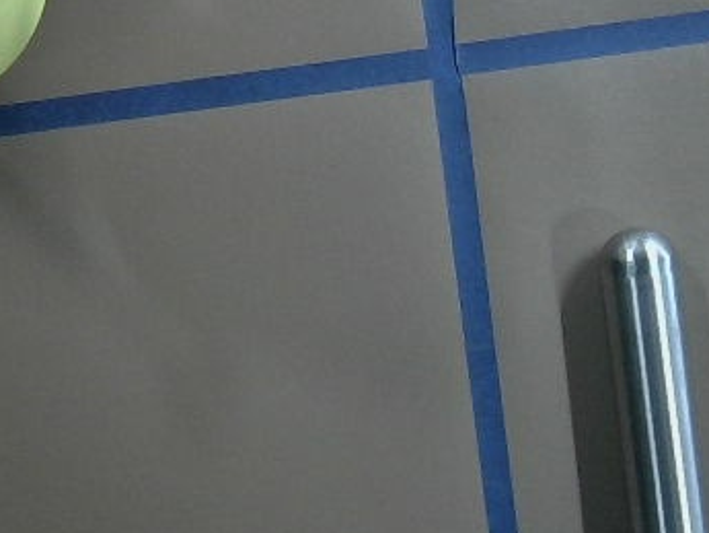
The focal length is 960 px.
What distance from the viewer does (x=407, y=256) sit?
0.308 meters

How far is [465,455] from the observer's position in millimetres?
314

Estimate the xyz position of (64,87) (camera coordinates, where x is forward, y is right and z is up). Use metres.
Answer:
(0.309, -0.092, 0.057)

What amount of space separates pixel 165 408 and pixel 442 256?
0.340 feet

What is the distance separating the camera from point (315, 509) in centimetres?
31.8

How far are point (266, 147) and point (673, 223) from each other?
0.435 feet

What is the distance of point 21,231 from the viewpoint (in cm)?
31.5

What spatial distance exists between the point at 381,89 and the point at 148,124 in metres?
0.075

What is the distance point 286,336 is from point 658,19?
156 millimetres

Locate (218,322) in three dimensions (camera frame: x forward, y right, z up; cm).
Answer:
(31.4, -4.4, -1.8)

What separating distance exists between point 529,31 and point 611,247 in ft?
0.238

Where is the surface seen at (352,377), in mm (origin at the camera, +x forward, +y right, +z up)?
(313, -1, -36)

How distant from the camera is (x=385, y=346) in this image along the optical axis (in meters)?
0.311

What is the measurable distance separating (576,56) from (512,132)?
0.102ft

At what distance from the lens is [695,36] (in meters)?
0.295

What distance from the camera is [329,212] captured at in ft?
1.010

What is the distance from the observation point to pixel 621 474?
0.311 metres

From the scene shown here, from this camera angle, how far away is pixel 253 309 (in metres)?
0.313
